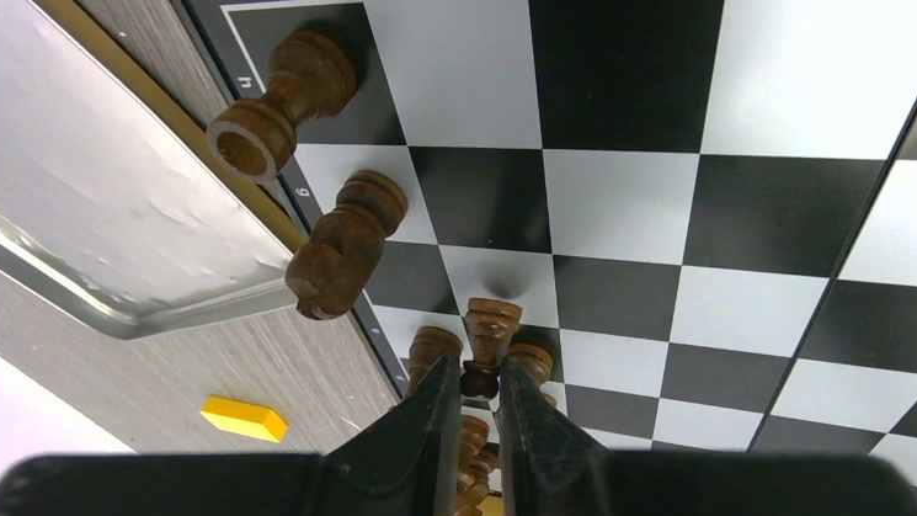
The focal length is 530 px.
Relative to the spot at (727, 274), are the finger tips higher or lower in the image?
lower
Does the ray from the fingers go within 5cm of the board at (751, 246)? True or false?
false
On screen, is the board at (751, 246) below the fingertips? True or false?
false
